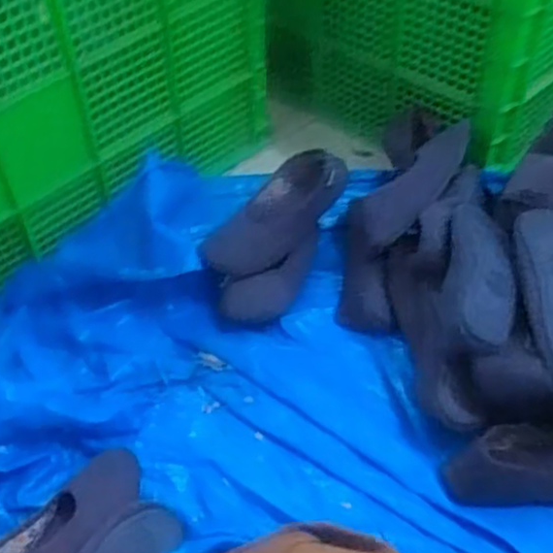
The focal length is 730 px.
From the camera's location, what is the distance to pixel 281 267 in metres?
1.050

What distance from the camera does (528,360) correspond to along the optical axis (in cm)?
81.0

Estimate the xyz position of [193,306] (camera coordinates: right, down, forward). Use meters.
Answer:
(-0.120, 0.044, 1.040)

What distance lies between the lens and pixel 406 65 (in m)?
1.248

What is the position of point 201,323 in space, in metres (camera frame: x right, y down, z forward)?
(-0.108, 0.068, 1.032)

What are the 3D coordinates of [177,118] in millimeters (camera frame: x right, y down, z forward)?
(-163, -250, 1199)

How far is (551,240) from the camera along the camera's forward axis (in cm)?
92.1

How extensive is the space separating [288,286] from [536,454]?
399mm

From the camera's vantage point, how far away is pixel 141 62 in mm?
1097

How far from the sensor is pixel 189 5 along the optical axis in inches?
44.29

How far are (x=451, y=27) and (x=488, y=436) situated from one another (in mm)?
614

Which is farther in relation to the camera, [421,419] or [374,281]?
[374,281]

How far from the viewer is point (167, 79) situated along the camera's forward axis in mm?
1152

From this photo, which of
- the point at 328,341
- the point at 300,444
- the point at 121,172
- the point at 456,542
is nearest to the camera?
the point at 456,542

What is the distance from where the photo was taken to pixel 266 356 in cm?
100.2

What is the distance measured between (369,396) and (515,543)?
0.839ft

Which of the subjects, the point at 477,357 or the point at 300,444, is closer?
the point at 477,357

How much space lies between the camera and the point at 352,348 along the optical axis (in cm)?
103.4

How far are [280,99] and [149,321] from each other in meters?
0.587

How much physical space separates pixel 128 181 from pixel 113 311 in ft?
0.768

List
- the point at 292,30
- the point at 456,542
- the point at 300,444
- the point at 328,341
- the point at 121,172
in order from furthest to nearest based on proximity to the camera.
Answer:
the point at 292,30, the point at 121,172, the point at 328,341, the point at 300,444, the point at 456,542

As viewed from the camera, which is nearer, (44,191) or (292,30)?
(44,191)

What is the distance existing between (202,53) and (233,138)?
0.560 ft
